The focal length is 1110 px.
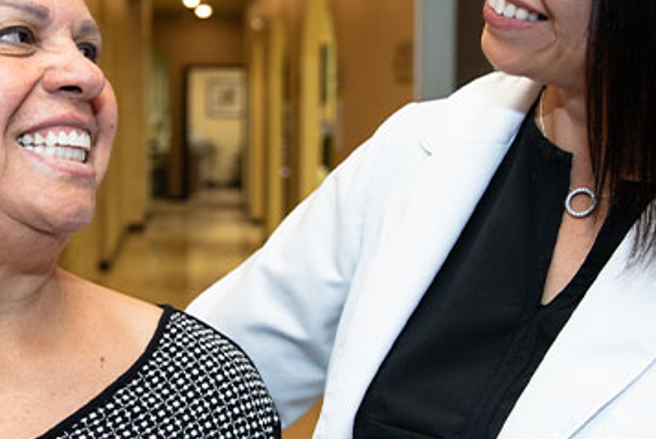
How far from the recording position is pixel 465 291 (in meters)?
1.32

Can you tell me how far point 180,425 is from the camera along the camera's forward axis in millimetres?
1273

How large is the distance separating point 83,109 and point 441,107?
1.61ft

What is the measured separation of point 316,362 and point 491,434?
1.32 feet

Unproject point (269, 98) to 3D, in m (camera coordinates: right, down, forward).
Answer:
(-0.77, -1.59, 14.44)

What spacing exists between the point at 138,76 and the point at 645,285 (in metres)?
13.8

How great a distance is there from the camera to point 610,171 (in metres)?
1.23

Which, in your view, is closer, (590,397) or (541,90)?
(590,397)

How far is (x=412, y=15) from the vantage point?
15.7ft

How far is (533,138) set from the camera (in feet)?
4.62

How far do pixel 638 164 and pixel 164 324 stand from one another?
585mm

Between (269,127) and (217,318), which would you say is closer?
(217,318)

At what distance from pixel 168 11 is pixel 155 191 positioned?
3793 mm

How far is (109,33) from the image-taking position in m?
10.0

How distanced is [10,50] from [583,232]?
0.68m

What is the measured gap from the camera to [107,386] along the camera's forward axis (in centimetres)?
127

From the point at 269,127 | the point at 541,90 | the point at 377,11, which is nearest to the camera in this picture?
the point at 541,90

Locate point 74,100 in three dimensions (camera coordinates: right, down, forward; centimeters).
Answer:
(-28, -13, 120)

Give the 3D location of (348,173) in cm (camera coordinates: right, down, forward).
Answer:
(3, -6, 150)

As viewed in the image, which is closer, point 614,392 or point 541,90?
point 614,392

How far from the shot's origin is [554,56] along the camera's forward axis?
1191mm

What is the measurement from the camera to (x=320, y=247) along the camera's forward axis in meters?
1.49

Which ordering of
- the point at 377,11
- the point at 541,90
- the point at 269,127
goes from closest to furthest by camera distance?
1. the point at 541,90
2. the point at 377,11
3. the point at 269,127
